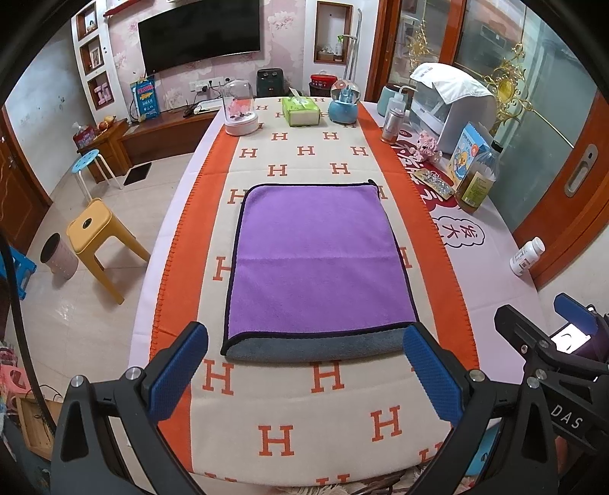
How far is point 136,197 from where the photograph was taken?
1.543m

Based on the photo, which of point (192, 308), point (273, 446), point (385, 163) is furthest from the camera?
point (385, 163)

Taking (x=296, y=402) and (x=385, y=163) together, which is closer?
(x=296, y=402)

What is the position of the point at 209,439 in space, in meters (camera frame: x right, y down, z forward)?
(-0.127, 0.246, 0.228)

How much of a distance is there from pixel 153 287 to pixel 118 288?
1.174 meters

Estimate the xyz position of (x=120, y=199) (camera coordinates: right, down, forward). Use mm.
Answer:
(-1589, -508, 1532)

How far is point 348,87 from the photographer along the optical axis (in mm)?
588

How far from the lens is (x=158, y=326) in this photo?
311mm

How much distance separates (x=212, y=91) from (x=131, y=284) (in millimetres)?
1808

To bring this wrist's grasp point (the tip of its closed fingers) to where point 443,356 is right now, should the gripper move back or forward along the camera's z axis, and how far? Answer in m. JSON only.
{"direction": "back", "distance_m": 0.053}

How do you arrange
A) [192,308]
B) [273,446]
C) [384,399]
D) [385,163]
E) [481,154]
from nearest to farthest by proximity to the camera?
[273,446]
[384,399]
[192,308]
[481,154]
[385,163]

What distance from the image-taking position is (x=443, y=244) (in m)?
0.426

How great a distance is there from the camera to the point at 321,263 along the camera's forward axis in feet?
1.255

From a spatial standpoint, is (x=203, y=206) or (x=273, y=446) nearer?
(x=273, y=446)

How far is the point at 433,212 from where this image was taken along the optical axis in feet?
1.561

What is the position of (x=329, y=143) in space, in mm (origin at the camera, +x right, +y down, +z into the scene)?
(73, -323, 602)

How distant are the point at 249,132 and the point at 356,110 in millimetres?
361

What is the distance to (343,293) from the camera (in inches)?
14.00

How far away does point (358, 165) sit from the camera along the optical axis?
1.798 ft

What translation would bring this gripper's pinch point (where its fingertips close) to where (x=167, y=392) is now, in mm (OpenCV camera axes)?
(-51, 15, -64)

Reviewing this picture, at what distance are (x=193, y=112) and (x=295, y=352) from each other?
6.925ft

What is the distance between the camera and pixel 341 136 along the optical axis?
62.8 centimetres

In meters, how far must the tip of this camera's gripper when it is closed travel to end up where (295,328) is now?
0.204

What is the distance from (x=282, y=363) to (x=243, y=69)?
2.267 metres

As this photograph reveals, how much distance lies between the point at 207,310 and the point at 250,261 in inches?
4.17

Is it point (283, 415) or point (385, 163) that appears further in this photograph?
point (385, 163)

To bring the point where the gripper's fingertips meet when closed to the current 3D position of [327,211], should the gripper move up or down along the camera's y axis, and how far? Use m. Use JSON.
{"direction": "up", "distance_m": 0.124}
